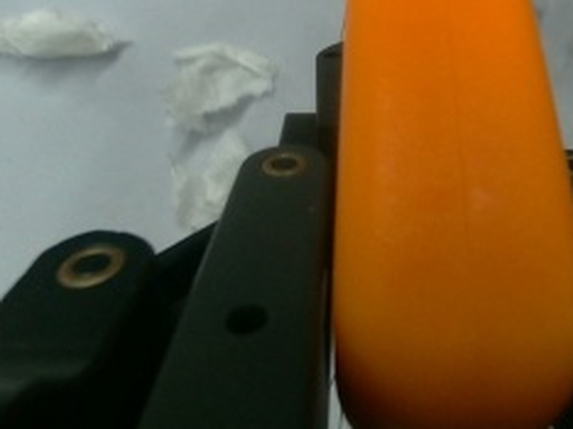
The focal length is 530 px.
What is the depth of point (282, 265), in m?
0.066
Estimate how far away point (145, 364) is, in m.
0.065
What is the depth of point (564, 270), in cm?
6.4
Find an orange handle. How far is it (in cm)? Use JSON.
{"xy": [464, 322], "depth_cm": 6.1}
